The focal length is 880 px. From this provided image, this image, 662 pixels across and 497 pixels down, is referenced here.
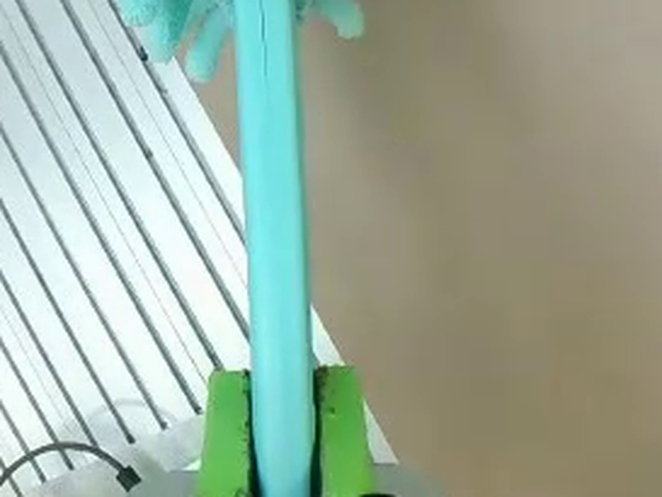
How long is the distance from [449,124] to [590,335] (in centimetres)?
10.1

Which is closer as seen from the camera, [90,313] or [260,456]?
[260,456]

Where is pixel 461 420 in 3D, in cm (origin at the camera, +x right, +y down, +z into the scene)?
(5.6, 7.3, 37.0)

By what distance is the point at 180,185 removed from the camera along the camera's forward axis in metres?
0.519

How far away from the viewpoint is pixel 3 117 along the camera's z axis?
22.10 inches

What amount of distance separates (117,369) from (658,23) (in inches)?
16.45

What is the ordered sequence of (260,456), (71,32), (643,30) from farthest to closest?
(71,32) > (643,30) > (260,456)

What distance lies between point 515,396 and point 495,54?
139 millimetres

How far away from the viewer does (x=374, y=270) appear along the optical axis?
369mm

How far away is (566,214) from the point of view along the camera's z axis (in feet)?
1.106

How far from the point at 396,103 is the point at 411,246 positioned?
5.8 cm

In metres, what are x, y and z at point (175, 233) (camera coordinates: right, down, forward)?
(-0.094, -0.008, 0.533)

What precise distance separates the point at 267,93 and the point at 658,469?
11.01 inches

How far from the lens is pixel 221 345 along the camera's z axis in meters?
0.539

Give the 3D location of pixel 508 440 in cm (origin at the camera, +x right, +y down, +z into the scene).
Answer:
(7.6, 8.1, 36.5)

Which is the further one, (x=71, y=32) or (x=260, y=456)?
(x=71, y=32)

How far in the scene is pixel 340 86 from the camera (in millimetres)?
357

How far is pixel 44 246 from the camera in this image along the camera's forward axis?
579 mm

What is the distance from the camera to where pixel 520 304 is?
1.155 ft

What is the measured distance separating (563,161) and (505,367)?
0.087 metres

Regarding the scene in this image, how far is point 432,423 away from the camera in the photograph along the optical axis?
1.229 feet

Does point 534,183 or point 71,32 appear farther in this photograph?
point 71,32

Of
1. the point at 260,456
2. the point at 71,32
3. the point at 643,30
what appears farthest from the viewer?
the point at 71,32
